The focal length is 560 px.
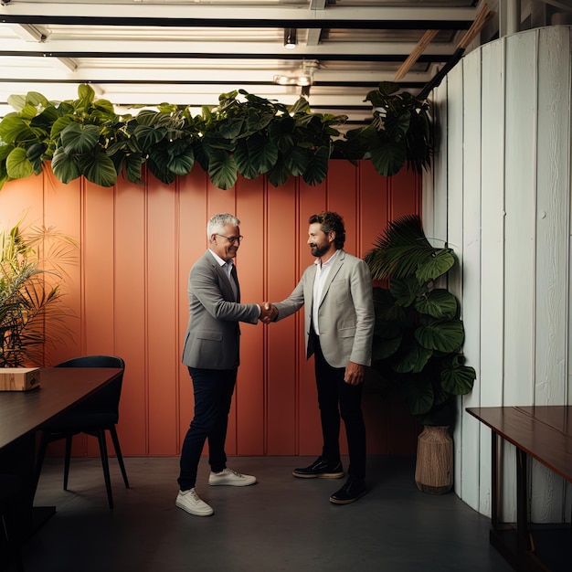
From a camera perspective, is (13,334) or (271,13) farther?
(13,334)

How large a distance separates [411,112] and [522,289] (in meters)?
1.52

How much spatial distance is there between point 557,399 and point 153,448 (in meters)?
3.11

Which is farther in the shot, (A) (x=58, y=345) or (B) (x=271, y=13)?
(A) (x=58, y=345)

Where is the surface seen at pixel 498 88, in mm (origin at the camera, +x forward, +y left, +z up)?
(3402, -1287, 1199)

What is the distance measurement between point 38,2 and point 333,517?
376 centimetres

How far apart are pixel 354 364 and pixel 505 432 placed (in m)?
1.15

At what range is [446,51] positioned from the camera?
4434 millimetres

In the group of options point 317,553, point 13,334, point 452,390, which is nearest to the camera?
point 317,553

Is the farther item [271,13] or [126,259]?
[126,259]

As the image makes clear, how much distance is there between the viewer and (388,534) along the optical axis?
10.5 ft

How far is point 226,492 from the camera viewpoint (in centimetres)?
385

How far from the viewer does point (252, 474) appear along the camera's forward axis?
4.25m

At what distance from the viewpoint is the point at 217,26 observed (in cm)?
384

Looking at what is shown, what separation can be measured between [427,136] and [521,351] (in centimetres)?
168

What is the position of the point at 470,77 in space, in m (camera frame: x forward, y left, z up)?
(3.61, -1.18, 1.34)

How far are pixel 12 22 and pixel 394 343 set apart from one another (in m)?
3.31

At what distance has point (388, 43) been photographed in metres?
4.44

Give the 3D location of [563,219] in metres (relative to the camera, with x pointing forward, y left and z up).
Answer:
(3.30, -1.63, 0.39)

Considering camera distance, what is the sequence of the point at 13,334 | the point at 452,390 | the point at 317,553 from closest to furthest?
1. the point at 317,553
2. the point at 452,390
3. the point at 13,334

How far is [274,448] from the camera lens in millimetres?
4688

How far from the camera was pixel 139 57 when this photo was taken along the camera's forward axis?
437 cm

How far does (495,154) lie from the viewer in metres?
3.42
